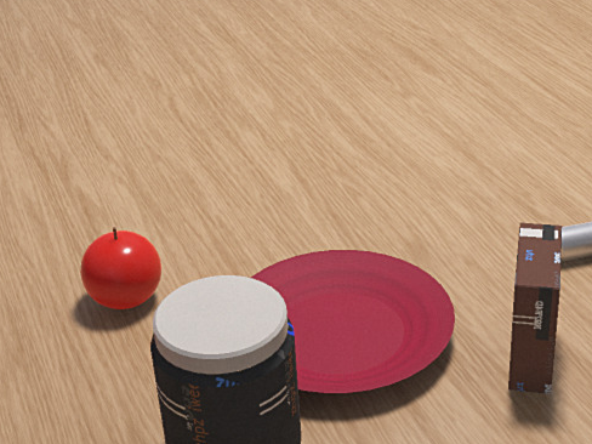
**Determine whether the jar at pixel (227, 382) or the plate at pixel (360, 318) is closer to the camera. Reply in plain English.**
In the comparison between the jar at pixel (227, 382) and the plate at pixel (360, 318), the closer to the camera is the jar.

**Compute the norm of the vector from the jar at pixel (227, 382) to the plate at pixel (360, 318). Give it in cm. Reply in plain English.**
The 3D distance between the jar at pixel (227, 382) and the plate at pixel (360, 318) comes to 20.7 cm.

**Is it the box at pixel (535, 307) or pixel (214, 70) that's farther from the camera? Reply in plain English.**
As for the box at pixel (535, 307) and pixel (214, 70), the farther away is pixel (214, 70).

**Depth reading at pixel (291, 13) in cm? Reply in plain English.**
Pixel (291, 13) is at a depth of 134.7 cm.

**When you look at this photo, can you tell me which of the two, pixel (307, 349) or pixel (102, 225), is positioned farther away from the camera that took it? Reply in plain English.**
Of the pair pixel (307, 349) and pixel (102, 225), the one farther out is pixel (102, 225).

**Distance of pixel (538, 245) from the lens in cm? Reply in plain English.**
The camera's distance to pixel (538, 245) comes out to 75.3 cm.

**Find the distance between pixel (542, 391) and the camera. Give it in cm. Reply in plain English.**
Measured from the camera, pixel (542, 391) is 76.0 cm away.

